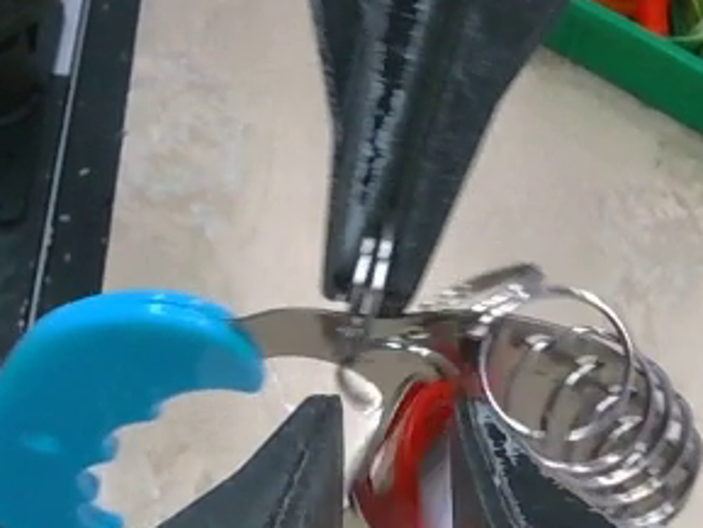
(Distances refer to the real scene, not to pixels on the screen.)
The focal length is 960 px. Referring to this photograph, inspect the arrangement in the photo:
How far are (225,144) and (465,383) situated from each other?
20.96 inches

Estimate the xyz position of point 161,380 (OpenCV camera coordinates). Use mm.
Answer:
(-30, 19, 155)

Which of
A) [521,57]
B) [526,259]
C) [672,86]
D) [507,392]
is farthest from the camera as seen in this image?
[672,86]

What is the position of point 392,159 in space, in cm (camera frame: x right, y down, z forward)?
(0.6, -1.4, 13.0)

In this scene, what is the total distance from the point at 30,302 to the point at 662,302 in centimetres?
39.6

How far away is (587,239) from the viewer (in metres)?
0.642

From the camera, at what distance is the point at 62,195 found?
0.622m

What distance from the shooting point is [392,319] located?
0.139 meters

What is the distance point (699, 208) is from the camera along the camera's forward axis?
668 mm

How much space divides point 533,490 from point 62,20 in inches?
25.93

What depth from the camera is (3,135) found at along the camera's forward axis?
63.1 cm

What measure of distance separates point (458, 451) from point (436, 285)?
47.7cm

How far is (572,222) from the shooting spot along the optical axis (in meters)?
0.649

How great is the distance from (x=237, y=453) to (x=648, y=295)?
28.6 cm

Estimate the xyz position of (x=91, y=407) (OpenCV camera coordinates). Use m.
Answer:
(-0.043, 0.024, 0.160)

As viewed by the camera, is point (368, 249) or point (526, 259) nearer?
point (368, 249)

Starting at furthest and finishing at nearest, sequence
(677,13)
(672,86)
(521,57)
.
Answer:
(677,13), (672,86), (521,57)

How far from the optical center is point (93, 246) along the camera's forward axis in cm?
60.3

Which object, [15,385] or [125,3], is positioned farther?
[125,3]

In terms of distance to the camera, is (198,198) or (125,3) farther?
(125,3)

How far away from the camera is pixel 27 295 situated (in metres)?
0.576

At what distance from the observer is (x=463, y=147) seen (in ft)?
0.426

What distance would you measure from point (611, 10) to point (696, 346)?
0.264 m
